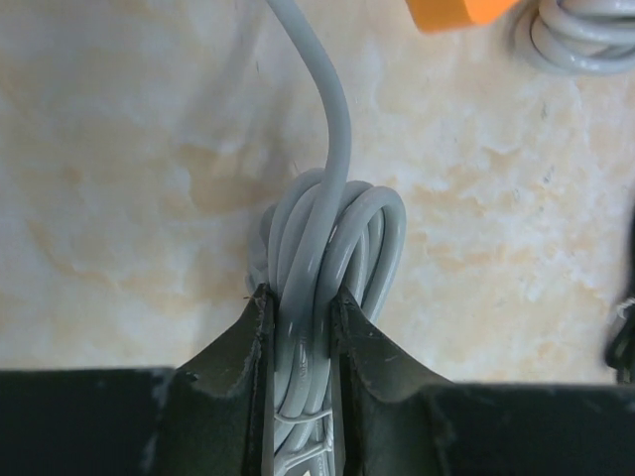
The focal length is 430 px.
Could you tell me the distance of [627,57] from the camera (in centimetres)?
18.9

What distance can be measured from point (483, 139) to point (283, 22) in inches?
4.76

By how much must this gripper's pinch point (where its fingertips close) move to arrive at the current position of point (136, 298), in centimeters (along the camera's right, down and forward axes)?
(-6.8, 0.5, 1.9)

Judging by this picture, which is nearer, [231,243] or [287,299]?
[287,299]

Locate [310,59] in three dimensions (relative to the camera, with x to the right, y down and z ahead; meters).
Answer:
(-0.003, -0.066, 0.159)

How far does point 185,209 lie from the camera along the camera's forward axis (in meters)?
0.166

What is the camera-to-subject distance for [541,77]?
0.737ft

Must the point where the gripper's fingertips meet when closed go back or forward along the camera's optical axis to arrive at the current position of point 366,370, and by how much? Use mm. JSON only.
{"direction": "back", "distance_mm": 70}

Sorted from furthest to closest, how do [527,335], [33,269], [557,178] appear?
[527,335] > [557,178] > [33,269]

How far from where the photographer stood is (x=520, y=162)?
23.6 cm

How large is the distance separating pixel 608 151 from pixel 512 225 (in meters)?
0.084

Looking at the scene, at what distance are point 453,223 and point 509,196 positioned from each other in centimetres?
4.0

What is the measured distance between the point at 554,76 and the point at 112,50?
0.214 metres

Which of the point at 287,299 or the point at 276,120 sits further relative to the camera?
the point at 276,120

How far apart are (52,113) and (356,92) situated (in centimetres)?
11.5

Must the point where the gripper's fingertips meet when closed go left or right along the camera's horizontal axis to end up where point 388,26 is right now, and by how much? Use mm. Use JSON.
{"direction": "right", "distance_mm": 34}

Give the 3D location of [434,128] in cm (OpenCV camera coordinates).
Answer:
(5.5, -5.2, 20.5)

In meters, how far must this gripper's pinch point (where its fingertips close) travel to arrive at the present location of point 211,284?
0.051

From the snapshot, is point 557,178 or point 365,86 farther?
point 557,178

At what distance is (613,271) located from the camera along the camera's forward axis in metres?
0.311

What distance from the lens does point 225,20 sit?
0.151 m

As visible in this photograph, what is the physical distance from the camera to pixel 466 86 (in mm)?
206

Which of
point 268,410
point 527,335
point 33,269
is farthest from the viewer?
point 527,335

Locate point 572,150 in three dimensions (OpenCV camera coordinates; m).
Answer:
(0.149, -0.051, 0.252)

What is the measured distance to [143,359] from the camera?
17.7cm

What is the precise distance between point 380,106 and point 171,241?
106 mm

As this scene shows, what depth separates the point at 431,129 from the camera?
0.204 meters
